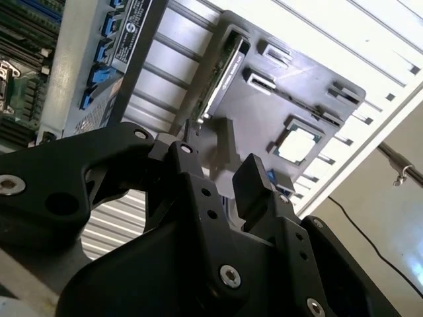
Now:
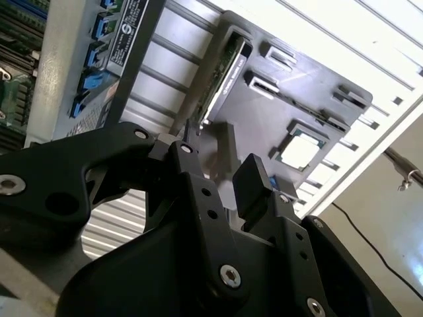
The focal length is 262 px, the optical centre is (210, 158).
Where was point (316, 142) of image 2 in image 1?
[312, 136]
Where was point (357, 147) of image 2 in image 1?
[352, 142]
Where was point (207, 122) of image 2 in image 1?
[207, 116]
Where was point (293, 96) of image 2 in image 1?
[290, 92]
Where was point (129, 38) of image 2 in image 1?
[133, 36]
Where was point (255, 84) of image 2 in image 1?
[253, 80]
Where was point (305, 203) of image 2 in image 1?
[301, 196]
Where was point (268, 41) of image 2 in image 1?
[265, 39]
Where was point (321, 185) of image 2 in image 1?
[317, 179]
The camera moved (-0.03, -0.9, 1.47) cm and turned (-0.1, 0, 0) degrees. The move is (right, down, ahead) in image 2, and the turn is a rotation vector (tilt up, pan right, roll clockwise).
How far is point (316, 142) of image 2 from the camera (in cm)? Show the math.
Match in image 1: (312, 136)
Lens distortion: small
Corrected for the turn = (312, 136) rotated by (0.1, 0, 0) degrees = (312, 136)
Parallax in y = 136 - 142 = -6 px, too small to triangulate
Estimated depth ≈ 34.9 cm
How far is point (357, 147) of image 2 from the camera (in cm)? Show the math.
Match in image 1: (352, 142)
Lens distortion: small
Corrected for the turn = (352, 142) rotated by (0.1, 0, 0) degrees = (352, 142)
Parallax in x = 352 - 357 = -5 px, too small to triangulate
Estimated depth ≈ 37.6 cm
